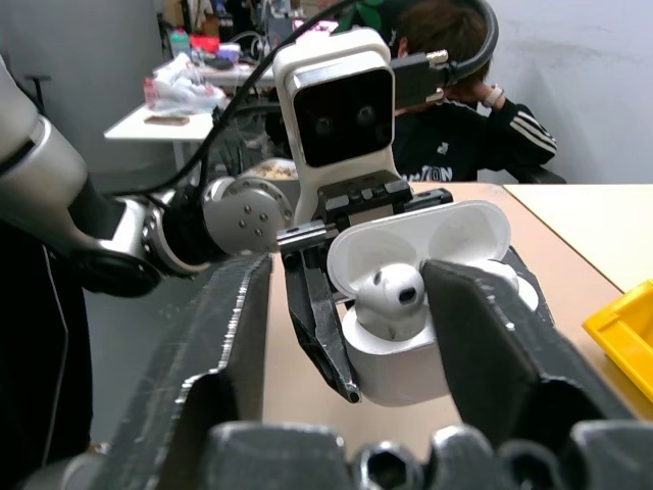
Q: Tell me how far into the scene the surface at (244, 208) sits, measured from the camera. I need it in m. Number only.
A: 0.26
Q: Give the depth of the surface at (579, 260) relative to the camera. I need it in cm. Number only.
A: 48
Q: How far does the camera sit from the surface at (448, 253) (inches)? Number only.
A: 5
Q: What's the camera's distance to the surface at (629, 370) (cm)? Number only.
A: 30
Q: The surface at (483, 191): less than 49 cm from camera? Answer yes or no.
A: no
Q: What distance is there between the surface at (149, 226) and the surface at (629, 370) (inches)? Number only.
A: 15
